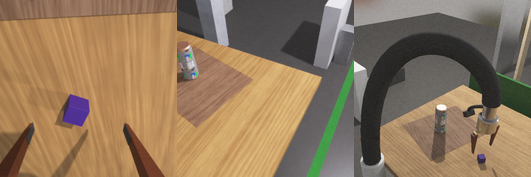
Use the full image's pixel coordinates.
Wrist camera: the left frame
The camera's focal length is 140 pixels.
What's the camera depth reading for the cube at pixel column 76, row 110?
Options: 16.1 centimeters | 25.2 centimeters
16.1 centimeters
The point at column 44, row 90 or the point at column 169, row 22: which one is nearer the camera?
Options: the point at column 44, row 90 | the point at column 169, row 22
the point at column 169, row 22
Judging from the image, how far is the cube at pixel column 76, row 110 from the point at column 34, row 123?
Options: 1.8 centimeters | 3.9 centimeters | 8.3 centimeters
8.3 centimeters
Now find how far the point at column 57, row 100 is from the point at column 52, row 156.
Options: 8.0 centimeters | 5.1 centimeters | 12.3 centimeters
12.3 centimeters
